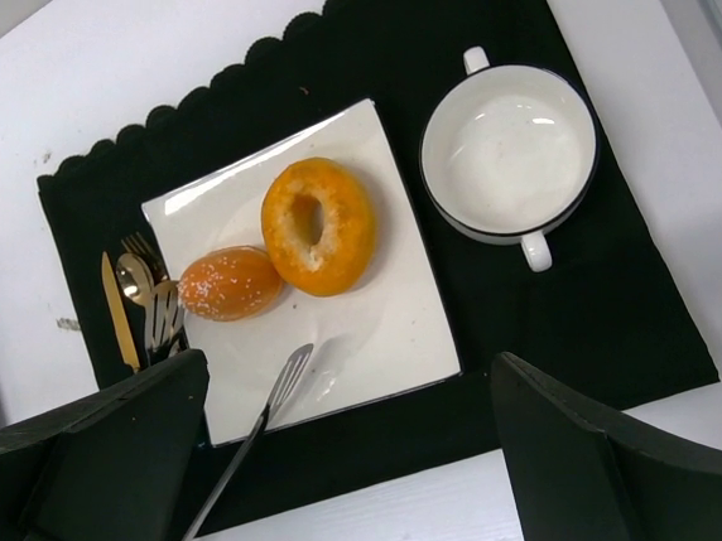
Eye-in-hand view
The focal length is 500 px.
Prompt: Which object has the smaller footprint in reality, the bun or the bowl seen at [511, 149]? Return JSON.
Response: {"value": "bun"}

Prompt: Which side of the bun is the bowl seen at [511, 149] on in the image, left or right? Return JSON.
Response: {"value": "right"}

Prompt: To bring the bun over to the bowl seen at [511, 149], does the robot need to move it down or up in the image? Return JSON.
Response: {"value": "up"}

